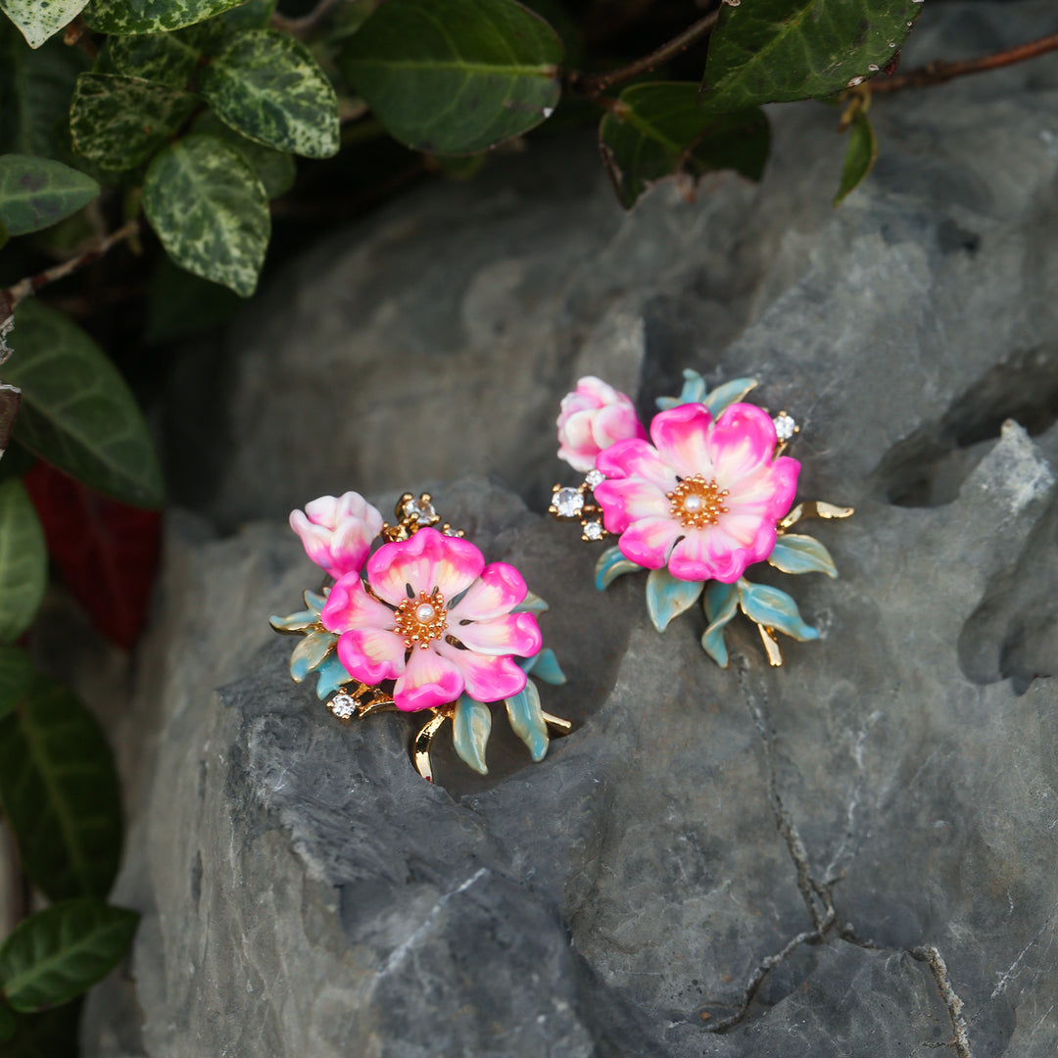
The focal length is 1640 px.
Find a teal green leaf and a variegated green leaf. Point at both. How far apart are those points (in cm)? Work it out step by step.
Teal green leaf: pixel (677, 139), depth ~ 20.6 cm
Variegated green leaf: pixel (209, 211), depth ~ 19.6 cm
Offset across the image ~ 5.8 cm
Depth offset = 20.6 - 19.6 = 1.0 cm
Total distance = sqrt(offset across the image**2 + depth offset**2) = sqrt(5.8**2 + 1.0**2) = 5.9 cm
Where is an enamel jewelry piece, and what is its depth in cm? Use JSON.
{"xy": [419, 627], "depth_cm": 18.0}
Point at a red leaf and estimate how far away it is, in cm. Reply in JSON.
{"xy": [100, 550], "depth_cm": 24.0}
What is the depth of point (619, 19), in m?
0.260
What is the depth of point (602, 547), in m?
0.195
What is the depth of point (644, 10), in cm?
26.0
